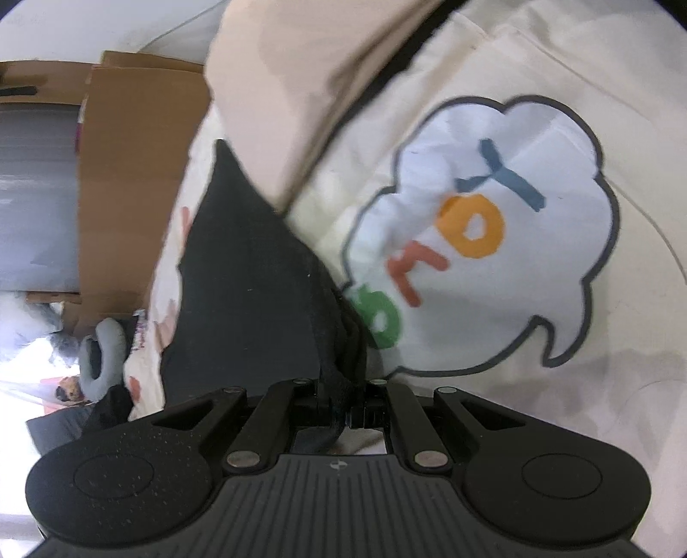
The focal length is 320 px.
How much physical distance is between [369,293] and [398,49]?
0.457 feet

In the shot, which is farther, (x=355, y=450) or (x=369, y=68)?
(x=355, y=450)

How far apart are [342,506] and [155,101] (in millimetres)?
496

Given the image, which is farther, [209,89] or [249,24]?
[209,89]

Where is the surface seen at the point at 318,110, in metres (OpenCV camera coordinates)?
(-0.013, -0.101, 0.160)

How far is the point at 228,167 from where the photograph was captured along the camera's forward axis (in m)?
0.254

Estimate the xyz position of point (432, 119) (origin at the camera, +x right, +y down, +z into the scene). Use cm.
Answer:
(4.4, -8.2, 13.4)

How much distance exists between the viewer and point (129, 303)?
847 mm

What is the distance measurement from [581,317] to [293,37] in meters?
0.220

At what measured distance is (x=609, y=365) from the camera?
0.087 meters

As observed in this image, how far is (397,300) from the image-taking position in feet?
0.525

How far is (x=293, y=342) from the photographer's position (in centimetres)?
19.4

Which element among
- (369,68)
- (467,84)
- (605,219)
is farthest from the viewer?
(369,68)

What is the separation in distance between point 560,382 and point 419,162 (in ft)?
0.390

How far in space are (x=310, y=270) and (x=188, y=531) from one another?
0.533ft

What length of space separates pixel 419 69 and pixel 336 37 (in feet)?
0.161

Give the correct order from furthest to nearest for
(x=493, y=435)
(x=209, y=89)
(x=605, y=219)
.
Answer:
(x=209, y=89), (x=605, y=219), (x=493, y=435)

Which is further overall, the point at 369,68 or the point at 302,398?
the point at 369,68

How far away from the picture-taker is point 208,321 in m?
0.291

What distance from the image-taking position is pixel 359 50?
13.2 centimetres

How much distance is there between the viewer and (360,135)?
169 millimetres

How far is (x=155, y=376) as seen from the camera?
633 millimetres

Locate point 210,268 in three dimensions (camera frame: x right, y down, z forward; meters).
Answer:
(-0.124, -0.019, 0.285)
